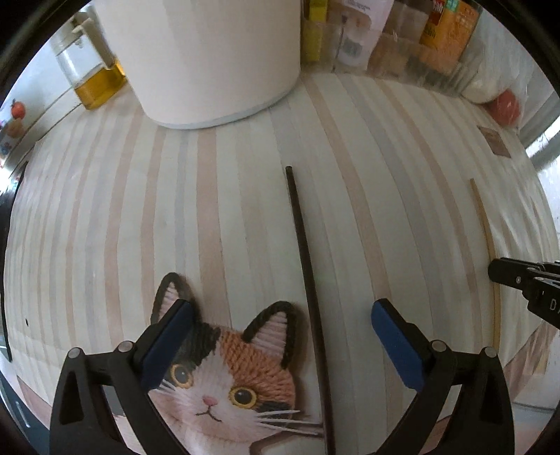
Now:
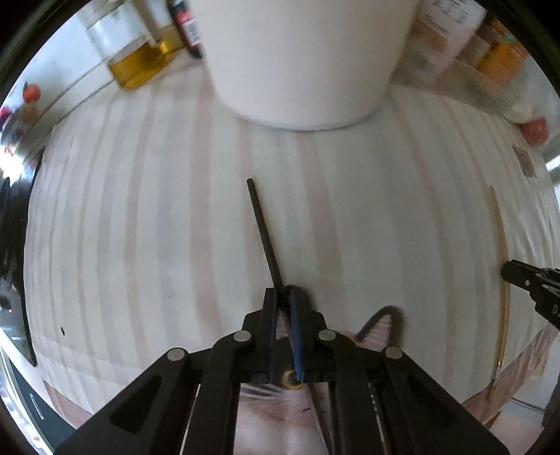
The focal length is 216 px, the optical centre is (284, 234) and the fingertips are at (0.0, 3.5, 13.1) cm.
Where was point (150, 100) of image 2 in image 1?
[102, 119]
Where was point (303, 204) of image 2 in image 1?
[193, 195]
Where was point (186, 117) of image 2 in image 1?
[123, 130]
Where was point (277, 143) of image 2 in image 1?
[181, 143]
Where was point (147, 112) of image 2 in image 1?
[99, 128]
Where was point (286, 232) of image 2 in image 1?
[174, 225]
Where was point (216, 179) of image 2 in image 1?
[130, 181]
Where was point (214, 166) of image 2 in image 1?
[132, 170]
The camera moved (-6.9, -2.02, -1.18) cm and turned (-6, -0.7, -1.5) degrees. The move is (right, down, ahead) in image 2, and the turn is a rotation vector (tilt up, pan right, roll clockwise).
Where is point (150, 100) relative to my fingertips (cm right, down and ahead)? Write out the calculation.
Same point in image 1: (102, 119)
Lens distortion: too large to triangulate
Depth ≈ 15.2 cm
Right of the camera ≈ -13.2 cm
Down from the camera ≈ -13.2 cm
From the fingertips = (right, down, depth) - fingertips = (-13.2, -13.2, 15.2) - (0.0, 3.5, 13.1) = (-13.2, -16.7, 2.1) cm
Would closing now pinch that exact spot? no
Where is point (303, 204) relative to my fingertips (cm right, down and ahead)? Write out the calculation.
Same point in image 1: (193, 195)
Lens distortion: small
Corrected for the turn = (193, 195) rotated by (6, 0.7, 1.5) degrees = (195, 169)
Parallax in x = 195 - 303 = -108 px
Pixels from centre = 195 - 284 = -89 px
Depth = (focal length * move right - pixels from centre * move ahead) / parallax = (216 * (-6.9) - (-89) * (-1.18)) / (-108) = (-1490.4 - 105.02) / (-108) = -1595.42 / (-108) = 14.8 cm
Right of the camera = (x - centre x) * depth / focal length = (303 - 284) * 14.8 / 216 = 1.3 cm
Down from the camera = (y - centre y) * depth / focal length = (204 - 234) * 14.8 / 216 = -2.1 cm
From the fingertips = (right, down, depth) - fingertips = (1.3, -2.1, 14.8) - (0.0, 3.5, 13.1) = (1.3, -5.6, 1.7) cm
Would closing now pinch that exact spot? no
